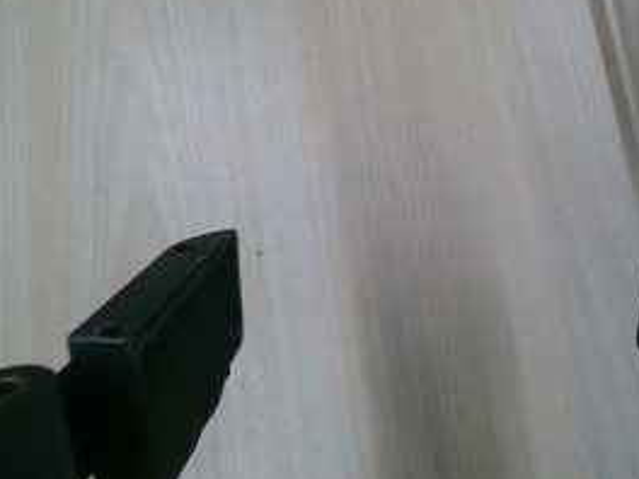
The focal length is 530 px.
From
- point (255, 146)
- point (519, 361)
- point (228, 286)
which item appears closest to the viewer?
point (228, 286)

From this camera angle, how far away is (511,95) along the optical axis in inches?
6.14

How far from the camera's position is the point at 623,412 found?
14.0 cm

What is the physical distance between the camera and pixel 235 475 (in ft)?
0.52

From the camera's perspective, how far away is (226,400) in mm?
161

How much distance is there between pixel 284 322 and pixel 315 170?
47 mm

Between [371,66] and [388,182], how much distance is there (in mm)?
38

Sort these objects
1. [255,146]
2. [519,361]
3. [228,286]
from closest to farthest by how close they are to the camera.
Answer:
[228,286] → [519,361] → [255,146]

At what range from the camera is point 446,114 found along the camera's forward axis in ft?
0.52

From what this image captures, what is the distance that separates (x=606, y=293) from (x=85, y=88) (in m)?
0.18

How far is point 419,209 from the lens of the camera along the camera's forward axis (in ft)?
0.52

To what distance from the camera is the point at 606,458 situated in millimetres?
139

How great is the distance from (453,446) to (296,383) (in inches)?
1.91

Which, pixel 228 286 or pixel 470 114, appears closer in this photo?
pixel 228 286

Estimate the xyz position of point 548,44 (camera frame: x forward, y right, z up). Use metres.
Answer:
(0.156, 0.072, 0.062)

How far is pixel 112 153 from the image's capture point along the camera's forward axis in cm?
17.7

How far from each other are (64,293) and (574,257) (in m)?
0.16

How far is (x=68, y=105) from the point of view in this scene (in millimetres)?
182

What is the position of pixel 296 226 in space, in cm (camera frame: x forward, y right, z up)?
(16.3, -0.6, 0.4)

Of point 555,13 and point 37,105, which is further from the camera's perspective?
point 37,105

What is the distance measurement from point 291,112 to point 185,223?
4.8 cm

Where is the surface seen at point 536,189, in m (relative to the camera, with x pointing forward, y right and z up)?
(0.151, 0.065, 0.015)

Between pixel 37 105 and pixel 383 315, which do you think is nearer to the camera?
pixel 383 315
